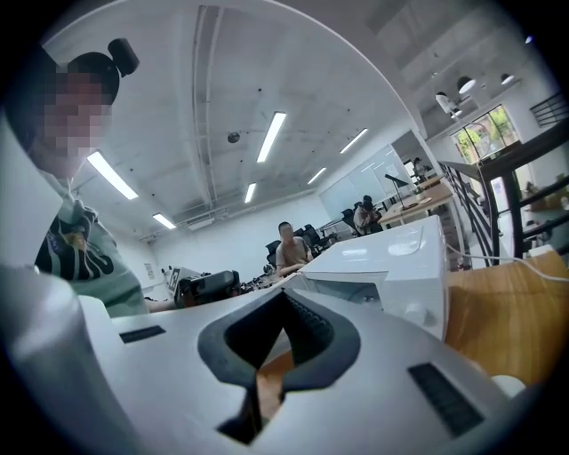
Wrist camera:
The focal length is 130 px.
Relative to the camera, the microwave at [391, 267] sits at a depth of twenty-two centimetres.
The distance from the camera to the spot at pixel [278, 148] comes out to three hundred eighty-five centimetres.
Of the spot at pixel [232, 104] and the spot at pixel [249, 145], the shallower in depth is the spot at pixel [232, 104].
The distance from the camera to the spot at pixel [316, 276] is forty-three centimetres.
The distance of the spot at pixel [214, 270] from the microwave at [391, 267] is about five hundred fifty-seven centimetres.
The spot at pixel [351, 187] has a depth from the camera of five hundred forty-one centimetres.
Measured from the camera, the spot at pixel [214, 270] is four hundred sixty-six centimetres away.
